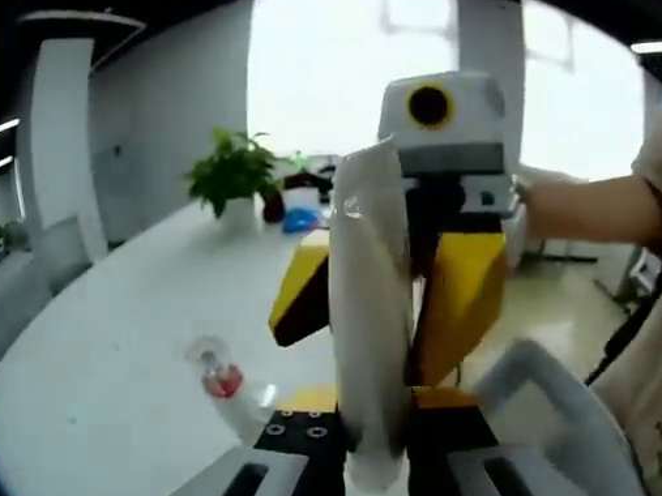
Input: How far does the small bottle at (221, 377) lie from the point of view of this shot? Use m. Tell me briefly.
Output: That's 0.23 m.
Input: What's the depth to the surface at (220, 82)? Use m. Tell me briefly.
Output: Depth: 1.98 m.
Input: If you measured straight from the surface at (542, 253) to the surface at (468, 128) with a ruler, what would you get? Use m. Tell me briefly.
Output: I get 2.77 m.
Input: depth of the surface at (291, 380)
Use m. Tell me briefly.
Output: Somewhere near 0.38 m.
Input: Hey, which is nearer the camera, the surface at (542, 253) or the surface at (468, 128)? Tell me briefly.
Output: The surface at (468, 128), by the look of it.
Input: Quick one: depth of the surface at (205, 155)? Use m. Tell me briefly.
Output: I'd say 2.26 m.
